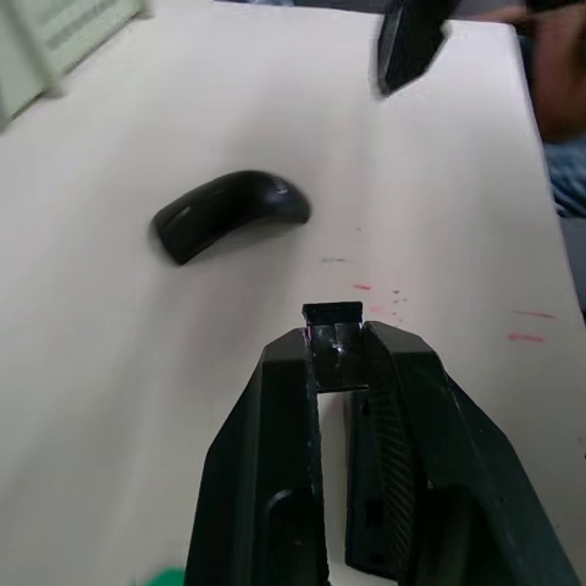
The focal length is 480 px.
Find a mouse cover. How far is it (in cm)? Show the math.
Position in the image: (228, 214)
Opposite edges: (155, 236), (298, 188)
Apparent size = √((298 - 155)² + (236 - 188)²) = 151 px
Actual size ≈ 10.0 cm
Distance from the camera = focal length · actual size / apparent size = 480 · 10.0 / 151 = 31.8 cm
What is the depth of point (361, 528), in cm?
19.0
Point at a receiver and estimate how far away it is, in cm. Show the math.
Position in the image: (331, 331)
Opposite edges: (332, 303), (337, 391)
Apparent size = √((337 - 332)² + (391 - 303)²) = 88 px
Actual size ≈ 1.9 cm
Distance from the camera = focal length · actual size / apparent size = 480 · 1.9 / 88 = 10.4 cm
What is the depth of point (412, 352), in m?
0.078
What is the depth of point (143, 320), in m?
0.279
